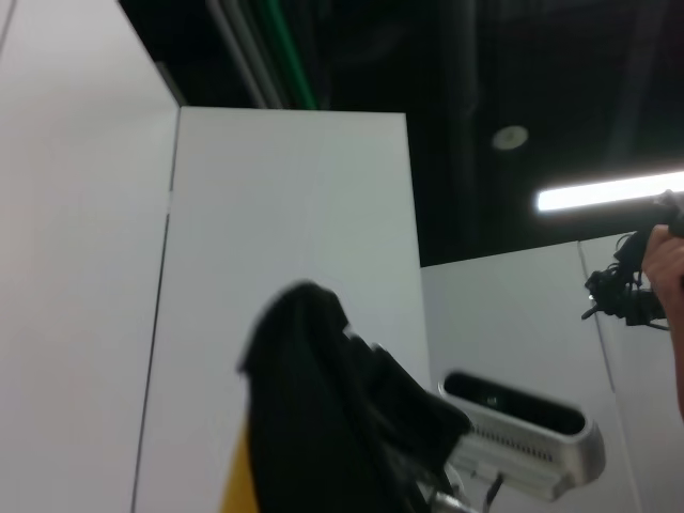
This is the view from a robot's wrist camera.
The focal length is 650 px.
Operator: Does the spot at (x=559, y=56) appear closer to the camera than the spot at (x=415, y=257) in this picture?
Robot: No.
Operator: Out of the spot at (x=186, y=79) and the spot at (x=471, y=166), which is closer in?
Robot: The spot at (x=186, y=79).
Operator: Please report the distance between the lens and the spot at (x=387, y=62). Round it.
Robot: About 2.7 m.
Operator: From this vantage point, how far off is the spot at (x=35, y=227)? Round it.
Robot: About 0.7 m.
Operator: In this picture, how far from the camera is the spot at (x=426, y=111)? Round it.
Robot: About 2.9 m.
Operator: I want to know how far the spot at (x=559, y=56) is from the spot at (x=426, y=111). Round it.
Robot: About 0.6 m.
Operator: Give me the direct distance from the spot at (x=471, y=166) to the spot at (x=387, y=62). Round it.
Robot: About 0.7 m.
